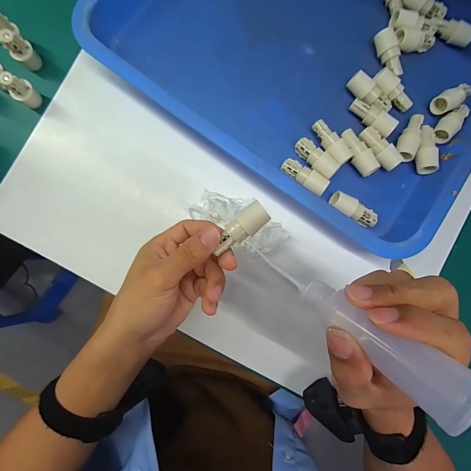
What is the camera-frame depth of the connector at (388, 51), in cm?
32.3
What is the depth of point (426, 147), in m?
0.30
